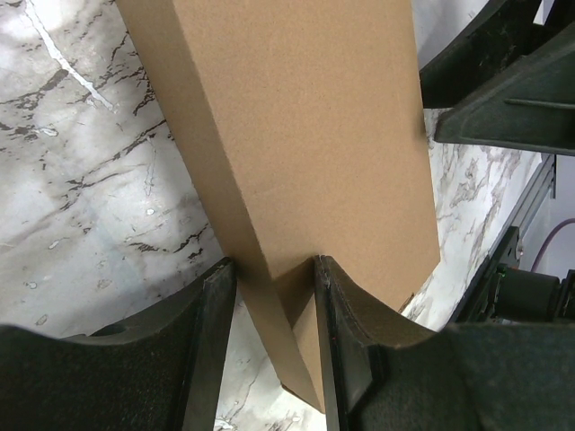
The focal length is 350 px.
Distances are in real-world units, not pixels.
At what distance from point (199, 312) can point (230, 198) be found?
0.143ft

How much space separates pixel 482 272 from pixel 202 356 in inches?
16.03

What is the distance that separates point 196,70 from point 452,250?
30.6 cm

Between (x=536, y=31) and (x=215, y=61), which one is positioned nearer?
(x=215, y=61)

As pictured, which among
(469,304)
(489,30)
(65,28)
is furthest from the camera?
(469,304)

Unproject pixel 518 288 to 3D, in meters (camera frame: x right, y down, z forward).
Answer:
(0.258, 0.077, 0.394)

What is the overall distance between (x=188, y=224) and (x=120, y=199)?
0.089 feet

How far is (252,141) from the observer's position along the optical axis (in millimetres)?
115

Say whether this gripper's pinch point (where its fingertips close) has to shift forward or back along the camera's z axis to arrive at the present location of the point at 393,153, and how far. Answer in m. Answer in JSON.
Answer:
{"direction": "forward", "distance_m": 0.028}

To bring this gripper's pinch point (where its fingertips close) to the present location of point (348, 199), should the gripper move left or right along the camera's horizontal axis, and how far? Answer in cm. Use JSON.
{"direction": "right", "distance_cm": 3.2}

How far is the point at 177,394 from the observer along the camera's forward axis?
2.81 inches

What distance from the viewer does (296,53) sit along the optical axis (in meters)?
0.123

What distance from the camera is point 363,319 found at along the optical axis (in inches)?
3.19

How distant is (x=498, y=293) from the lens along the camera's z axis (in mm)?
405

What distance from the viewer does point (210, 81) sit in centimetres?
10.2

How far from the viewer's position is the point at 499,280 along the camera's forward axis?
1.334ft

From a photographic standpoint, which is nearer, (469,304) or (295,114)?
(295,114)

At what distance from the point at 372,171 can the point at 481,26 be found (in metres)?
0.124

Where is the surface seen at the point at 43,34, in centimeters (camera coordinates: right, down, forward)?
(-6.9, -5.2, 9.8)

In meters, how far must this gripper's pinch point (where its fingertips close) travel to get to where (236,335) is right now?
0.040

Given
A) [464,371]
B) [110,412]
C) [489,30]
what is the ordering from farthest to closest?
[489,30] > [110,412] > [464,371]

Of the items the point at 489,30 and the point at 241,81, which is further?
the point at 489,30

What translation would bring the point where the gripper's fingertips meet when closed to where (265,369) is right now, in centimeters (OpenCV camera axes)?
(-0.6, 5.7, 2.7)

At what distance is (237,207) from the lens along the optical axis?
0.395 ft

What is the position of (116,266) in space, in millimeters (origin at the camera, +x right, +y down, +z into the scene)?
(-60, 16, 120)

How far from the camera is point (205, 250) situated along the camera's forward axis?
14.4cm

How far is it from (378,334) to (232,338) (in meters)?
0.105
